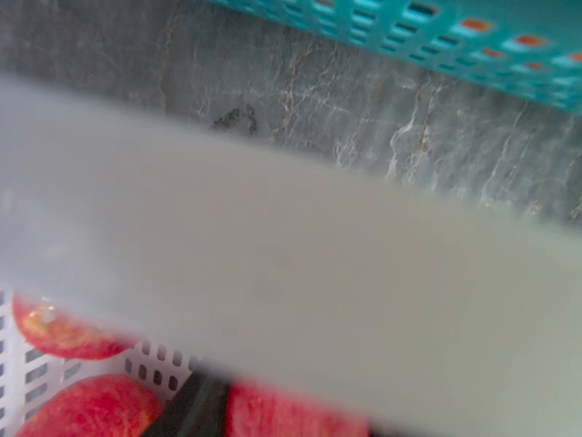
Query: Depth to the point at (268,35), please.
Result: 10.8 centimetres.
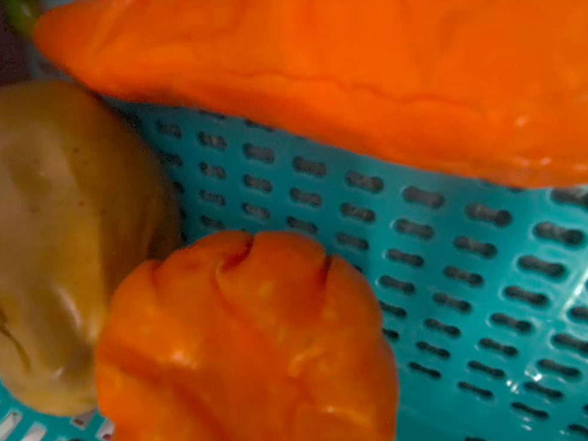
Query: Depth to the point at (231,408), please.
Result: 7.4 centimetres.
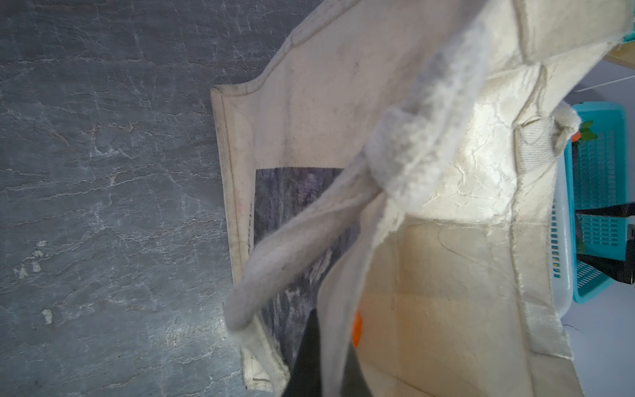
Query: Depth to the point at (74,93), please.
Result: 22.6 centimetres.
